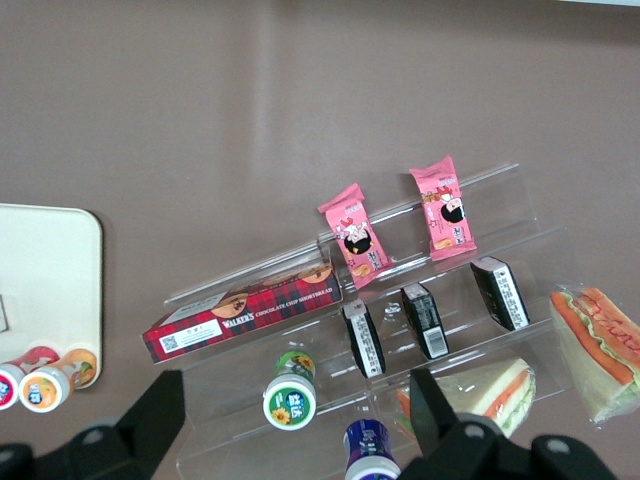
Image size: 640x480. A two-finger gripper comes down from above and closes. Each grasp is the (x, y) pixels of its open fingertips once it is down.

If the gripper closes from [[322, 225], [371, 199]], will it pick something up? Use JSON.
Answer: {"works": true}

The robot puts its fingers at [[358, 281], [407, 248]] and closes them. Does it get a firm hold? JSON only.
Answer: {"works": false, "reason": "finger_hits_object"}

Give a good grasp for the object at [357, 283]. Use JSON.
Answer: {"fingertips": [[313, 217], [380, 230]]}

